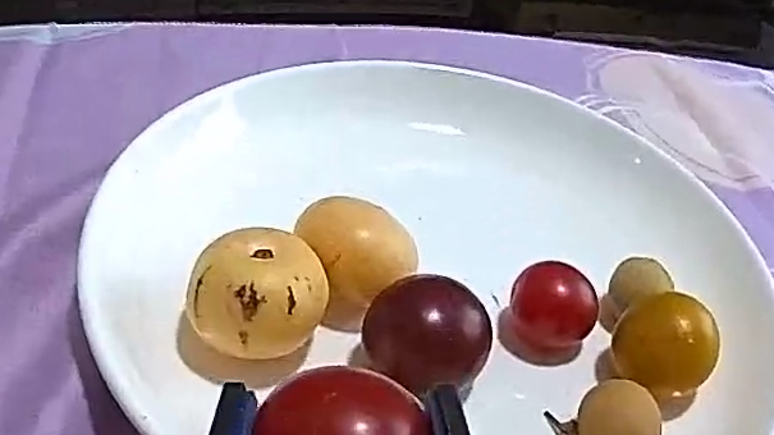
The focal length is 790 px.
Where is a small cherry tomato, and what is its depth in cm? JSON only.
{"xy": [553, 306], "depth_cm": 26.4}
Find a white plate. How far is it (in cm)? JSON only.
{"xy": [442, 131], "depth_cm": 36.9}
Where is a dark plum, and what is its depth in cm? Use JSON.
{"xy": [425, 332], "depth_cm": 23.5}
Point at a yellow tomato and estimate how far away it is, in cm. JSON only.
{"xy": [665, 344], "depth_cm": 24.5}
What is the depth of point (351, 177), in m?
0.34
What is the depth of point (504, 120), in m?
0.37
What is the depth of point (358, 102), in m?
0.37
